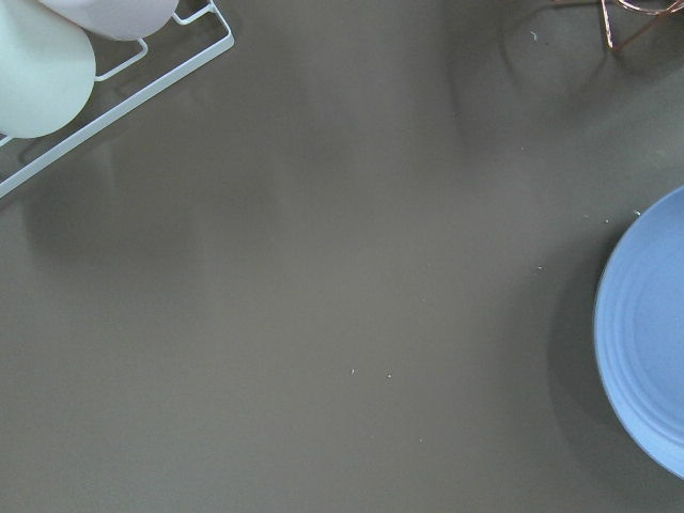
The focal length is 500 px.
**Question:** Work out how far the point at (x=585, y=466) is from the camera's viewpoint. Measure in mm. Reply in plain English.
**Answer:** The point at (x=585, y=466) appears at a camera distance of 364 mm.

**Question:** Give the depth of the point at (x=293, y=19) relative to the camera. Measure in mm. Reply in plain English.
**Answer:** The distance from the camera to the point at (x=293, y=19) is 368 mm.

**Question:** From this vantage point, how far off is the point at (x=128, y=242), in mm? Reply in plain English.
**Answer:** The range from the camera to the point at (x=128, y=242) is 359 mm.

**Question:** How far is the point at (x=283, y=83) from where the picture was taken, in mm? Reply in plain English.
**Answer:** From the viewpoint of this photo, the point at (x=283, y=83) is 366 mm away.

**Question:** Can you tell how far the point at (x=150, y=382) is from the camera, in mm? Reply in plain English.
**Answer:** The camera is separated from the point at (x=150, y=382) by 355 mm.

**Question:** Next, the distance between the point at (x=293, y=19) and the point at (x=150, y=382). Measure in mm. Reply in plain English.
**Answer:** The point at (x=150, y=382) lies at a distance from the point at (x=293, y=19) of about 284 mm.

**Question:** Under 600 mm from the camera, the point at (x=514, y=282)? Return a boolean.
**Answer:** True

